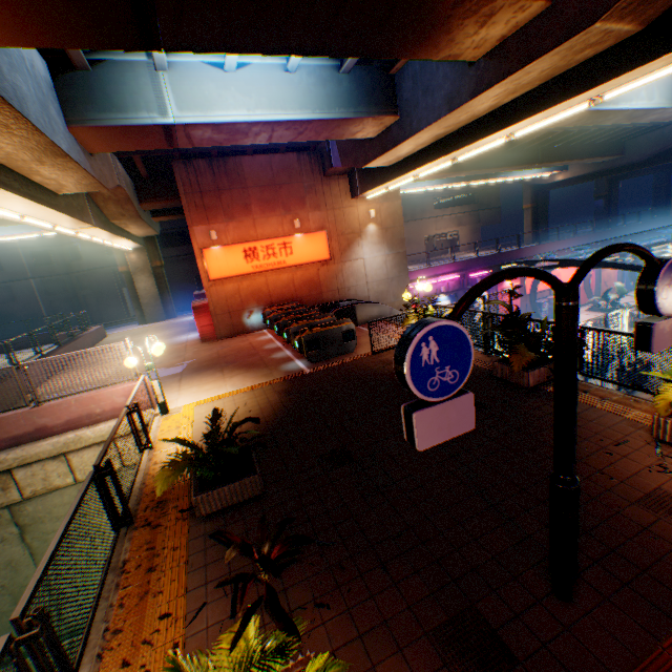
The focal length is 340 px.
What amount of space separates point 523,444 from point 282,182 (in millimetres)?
16712

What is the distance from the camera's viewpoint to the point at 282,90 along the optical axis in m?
10.0

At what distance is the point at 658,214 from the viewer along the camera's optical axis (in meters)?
52.6

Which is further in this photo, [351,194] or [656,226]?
[656,226]

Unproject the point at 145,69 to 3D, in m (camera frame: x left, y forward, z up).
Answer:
(4.95, 8.72, 6.91)

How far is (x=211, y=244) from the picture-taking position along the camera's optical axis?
670 inches

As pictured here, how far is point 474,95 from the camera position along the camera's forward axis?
855cm

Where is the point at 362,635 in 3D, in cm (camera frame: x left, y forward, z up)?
(-27, 338, -302)

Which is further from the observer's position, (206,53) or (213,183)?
(213,183)

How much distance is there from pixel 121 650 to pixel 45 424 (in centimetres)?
782

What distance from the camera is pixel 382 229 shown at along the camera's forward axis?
20.4 metres

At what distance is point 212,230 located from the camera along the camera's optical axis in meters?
16.9

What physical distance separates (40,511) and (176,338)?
475 inches

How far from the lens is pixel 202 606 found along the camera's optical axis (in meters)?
3.94

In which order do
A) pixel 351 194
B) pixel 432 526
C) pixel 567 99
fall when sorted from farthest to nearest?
pixel 351 194 > pixel 567 99 > pixel 432 526

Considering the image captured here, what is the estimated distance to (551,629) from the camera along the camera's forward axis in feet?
10.4

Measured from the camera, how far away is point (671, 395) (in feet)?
16.8

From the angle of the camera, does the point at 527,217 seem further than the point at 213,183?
Yes

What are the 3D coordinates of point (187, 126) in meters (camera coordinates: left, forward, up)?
(4.17, 9.44, 5.88)

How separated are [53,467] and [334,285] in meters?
14.7

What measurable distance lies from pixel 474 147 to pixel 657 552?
37.8ft

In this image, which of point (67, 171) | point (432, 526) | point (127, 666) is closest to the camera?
point (127, 666)

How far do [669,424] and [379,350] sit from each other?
7324 mm
